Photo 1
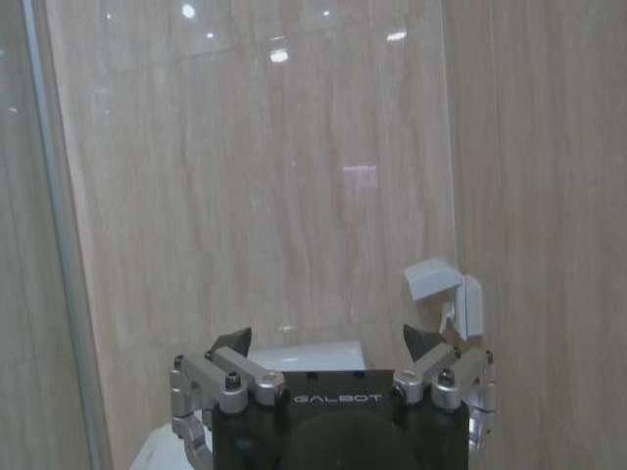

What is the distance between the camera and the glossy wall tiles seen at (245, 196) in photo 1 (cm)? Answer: 85
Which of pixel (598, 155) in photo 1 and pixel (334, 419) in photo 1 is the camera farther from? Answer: pixel (598, 155) in photo 1
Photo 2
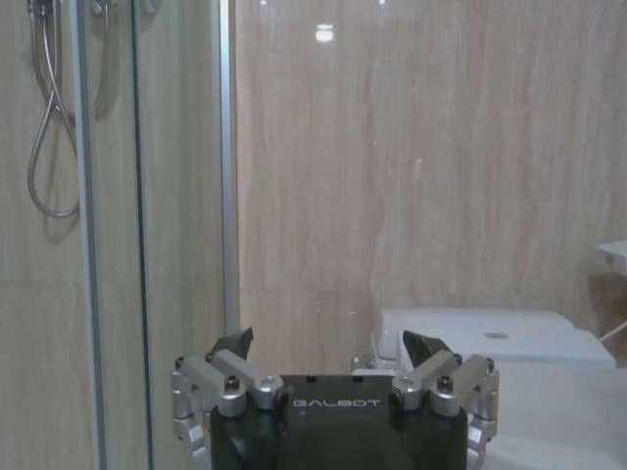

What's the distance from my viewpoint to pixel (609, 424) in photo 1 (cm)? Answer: 36
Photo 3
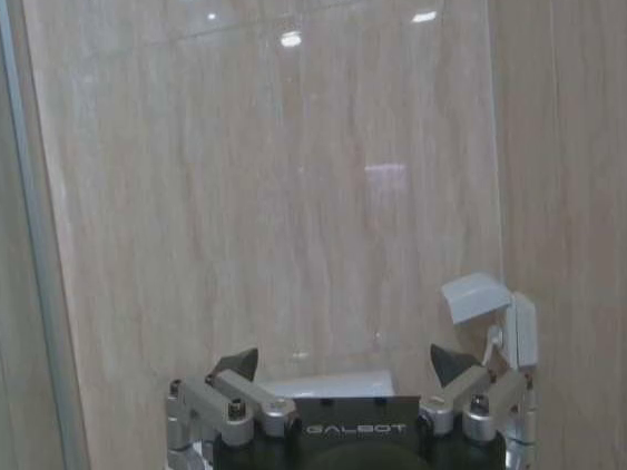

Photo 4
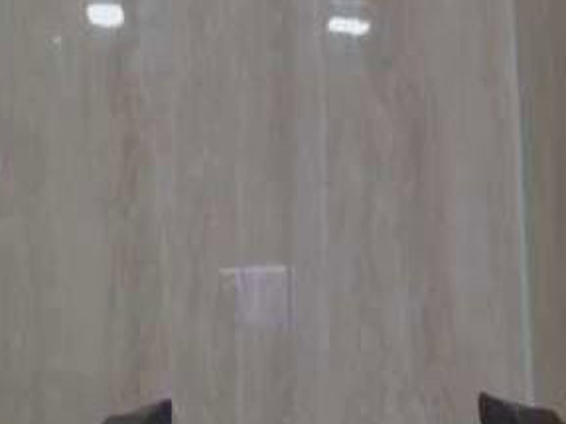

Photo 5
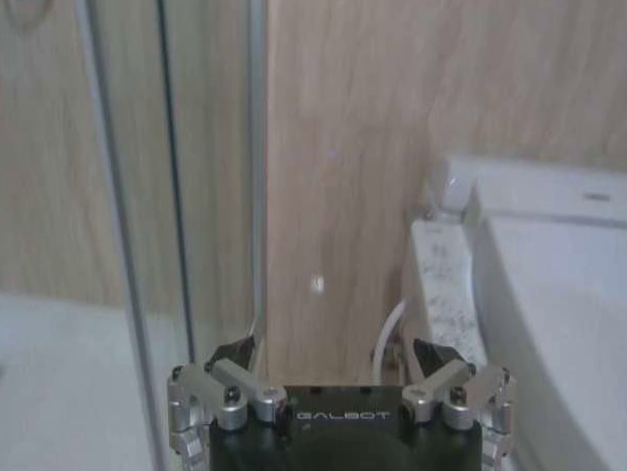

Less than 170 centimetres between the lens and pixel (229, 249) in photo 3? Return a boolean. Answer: True
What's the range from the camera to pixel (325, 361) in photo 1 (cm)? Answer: 70
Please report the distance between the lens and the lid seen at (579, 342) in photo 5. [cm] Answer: 35
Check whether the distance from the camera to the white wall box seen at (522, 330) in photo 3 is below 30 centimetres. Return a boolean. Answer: False
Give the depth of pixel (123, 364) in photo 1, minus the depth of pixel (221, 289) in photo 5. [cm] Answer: 19
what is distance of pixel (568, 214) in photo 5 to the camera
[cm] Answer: 48
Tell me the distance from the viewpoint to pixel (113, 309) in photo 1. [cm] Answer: 91
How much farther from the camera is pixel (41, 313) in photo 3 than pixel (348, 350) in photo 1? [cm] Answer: 17
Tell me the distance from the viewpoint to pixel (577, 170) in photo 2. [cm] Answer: 79
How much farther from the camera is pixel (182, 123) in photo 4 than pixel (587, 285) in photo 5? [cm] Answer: 18
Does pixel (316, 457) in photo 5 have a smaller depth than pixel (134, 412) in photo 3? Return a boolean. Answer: True
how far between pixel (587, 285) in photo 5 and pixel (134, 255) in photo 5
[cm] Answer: 55
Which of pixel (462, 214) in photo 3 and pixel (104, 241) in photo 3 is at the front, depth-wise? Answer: pixel (462, 214) in photo 3
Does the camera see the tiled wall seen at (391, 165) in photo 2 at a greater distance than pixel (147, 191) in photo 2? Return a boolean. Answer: True
